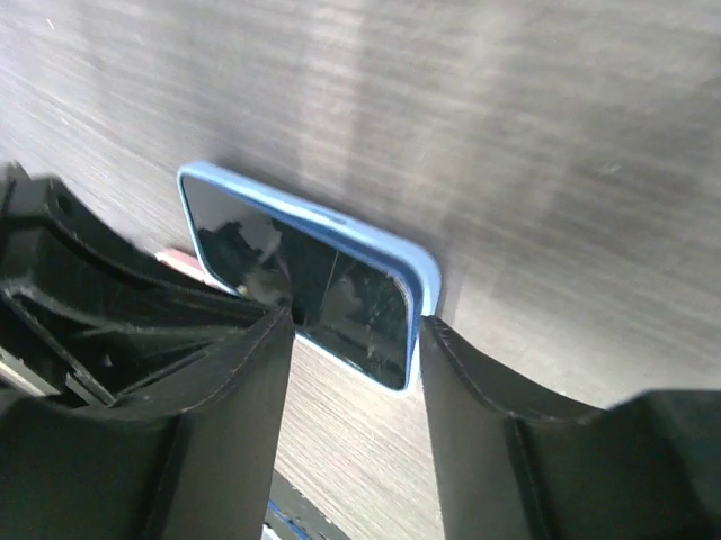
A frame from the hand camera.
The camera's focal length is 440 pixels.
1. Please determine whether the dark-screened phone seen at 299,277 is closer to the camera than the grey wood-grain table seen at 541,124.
No
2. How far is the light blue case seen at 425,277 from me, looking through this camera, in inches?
6.4 in
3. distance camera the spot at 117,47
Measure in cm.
24.5 cm
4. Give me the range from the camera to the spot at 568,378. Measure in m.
0.153 m
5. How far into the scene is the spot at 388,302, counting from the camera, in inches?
6.9 in
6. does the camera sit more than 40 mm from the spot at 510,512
Yes
